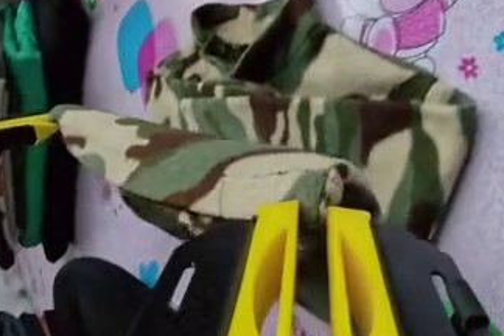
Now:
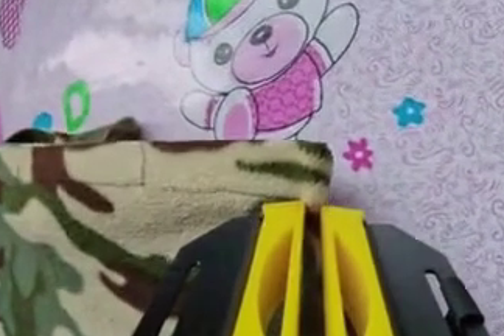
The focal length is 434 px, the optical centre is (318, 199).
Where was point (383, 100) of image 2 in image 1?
[487, 31]
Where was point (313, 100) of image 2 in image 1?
[438, 27]
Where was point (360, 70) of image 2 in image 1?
[472, 9]
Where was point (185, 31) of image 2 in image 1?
out of view
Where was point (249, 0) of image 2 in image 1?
out of view
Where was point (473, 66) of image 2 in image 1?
out of view
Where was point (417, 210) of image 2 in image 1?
out of view
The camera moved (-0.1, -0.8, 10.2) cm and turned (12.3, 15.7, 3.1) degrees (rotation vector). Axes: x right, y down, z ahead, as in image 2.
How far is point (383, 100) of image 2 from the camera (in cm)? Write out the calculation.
Same point in image 1: (487, 31)
Lens distortion: too large to triangulate
Depth: about 19.2 cm
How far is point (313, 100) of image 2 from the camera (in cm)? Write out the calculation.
Same point in image 1: (438, 27)
Lens distortion: too large to triangulate
Depth: about 20.9 cm
